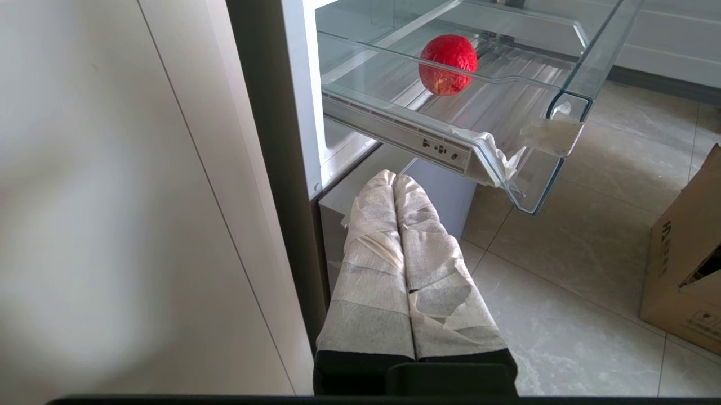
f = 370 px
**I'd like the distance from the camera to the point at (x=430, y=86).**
19.0 in

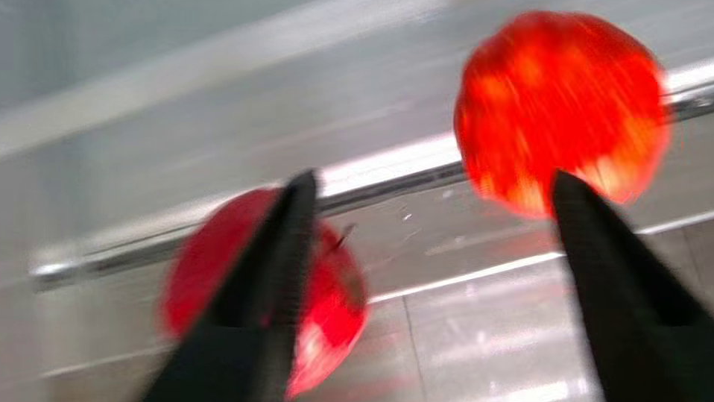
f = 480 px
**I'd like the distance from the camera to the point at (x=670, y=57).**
9.5 in

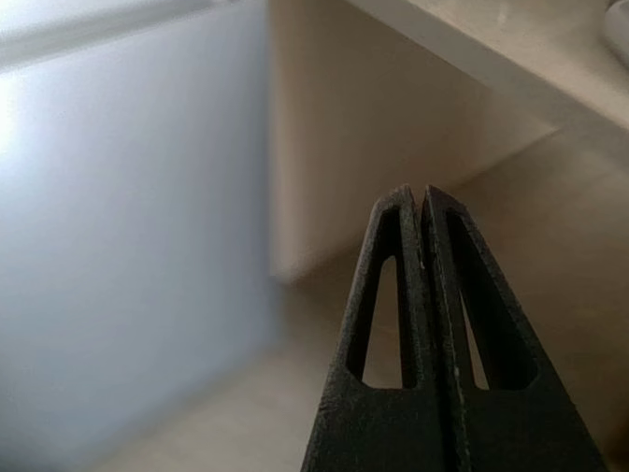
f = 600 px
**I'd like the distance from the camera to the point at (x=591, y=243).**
59.4 in

